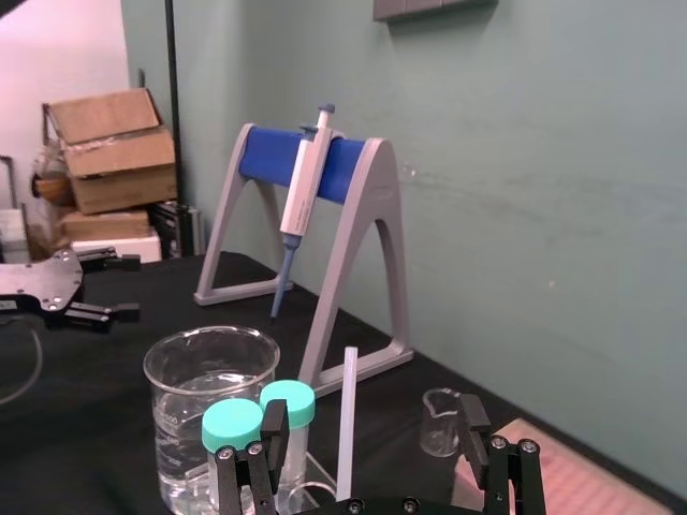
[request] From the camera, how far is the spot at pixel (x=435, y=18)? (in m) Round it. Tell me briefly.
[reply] Measured from the camera, the spot at pixel (x=435, y=18) is 0.76 m away.
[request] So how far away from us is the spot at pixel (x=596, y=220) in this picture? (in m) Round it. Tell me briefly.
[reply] Seen from the camera, the spot at pixel (x=596, y=220) lies at a depth of 0.61 m.
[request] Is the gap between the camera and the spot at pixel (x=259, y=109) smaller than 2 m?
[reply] Yes
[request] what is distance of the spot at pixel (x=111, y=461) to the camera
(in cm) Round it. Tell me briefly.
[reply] The distance from the camera to the spot at pixel (x=111, y=461) is 35 cm.
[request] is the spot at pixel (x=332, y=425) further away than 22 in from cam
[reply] No
